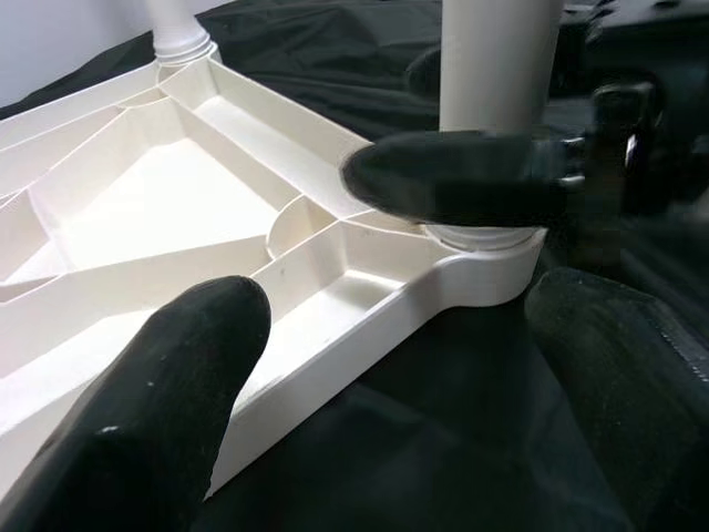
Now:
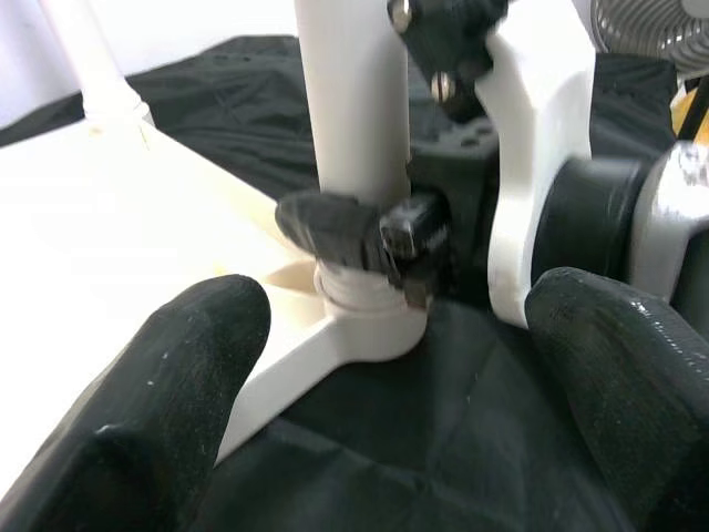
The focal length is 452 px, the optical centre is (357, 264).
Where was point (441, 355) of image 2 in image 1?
hidden
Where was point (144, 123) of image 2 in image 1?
[214, 63]
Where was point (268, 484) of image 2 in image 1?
[344, 455]
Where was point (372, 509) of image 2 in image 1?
[460, 493]
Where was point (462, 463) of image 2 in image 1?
[565, 451]
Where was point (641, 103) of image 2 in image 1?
out of view
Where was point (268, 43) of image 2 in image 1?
out of view
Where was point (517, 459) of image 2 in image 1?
hidden
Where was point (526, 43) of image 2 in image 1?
out of view
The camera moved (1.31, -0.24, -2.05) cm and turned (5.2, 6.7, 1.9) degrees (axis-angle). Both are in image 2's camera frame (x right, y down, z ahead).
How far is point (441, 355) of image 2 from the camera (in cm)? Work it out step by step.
Match in image 1: hidden, so can't triangulate
Depth ~ 19.8 cm
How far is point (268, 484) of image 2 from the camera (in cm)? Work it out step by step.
Match in image 1: (344, 455)
Lens distortion: small
Without the rotation = (344, 455) rotated by (-5.2, -6.7, -1.9) degrees = (296, 509)
Shift in x = 296 - 268 = 28 px
Pixels from centre = 296 - 357 = -61 px
Depth = (focal length * move right - pixels from centre * move ahead) / shift = (452 * 1.31 - (-61) * (-2.05)) / 28 = (592.12 - 125.05) / 28 = 467.07 / 28 = 16.7 cm
